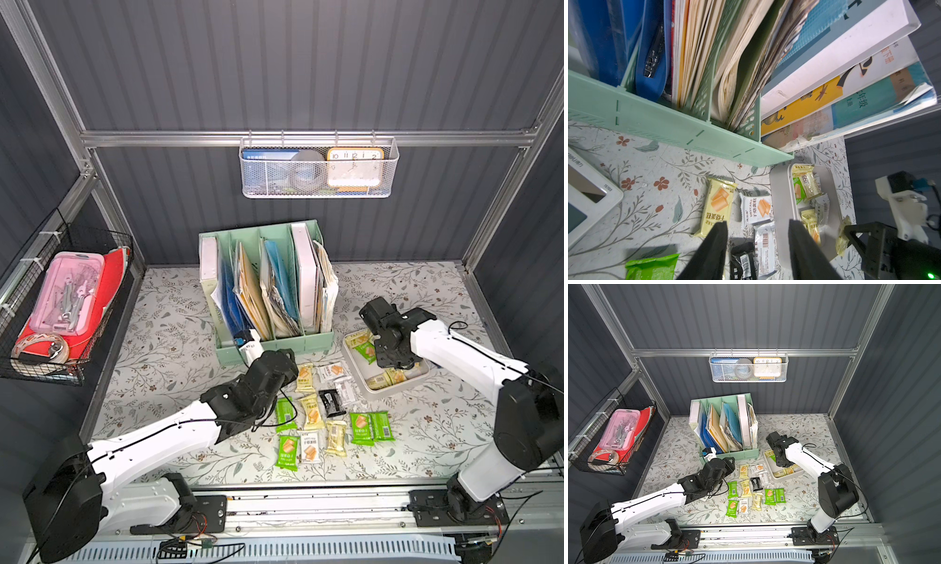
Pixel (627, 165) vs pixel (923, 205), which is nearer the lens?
pixel (627, 165)
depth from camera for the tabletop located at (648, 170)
roughly 207mm
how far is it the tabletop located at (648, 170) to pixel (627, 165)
roughly 22mm
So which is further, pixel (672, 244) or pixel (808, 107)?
pixel (808, 107)
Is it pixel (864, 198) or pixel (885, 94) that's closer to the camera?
pixel (885, 94)
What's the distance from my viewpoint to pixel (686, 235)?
roughly 214mm
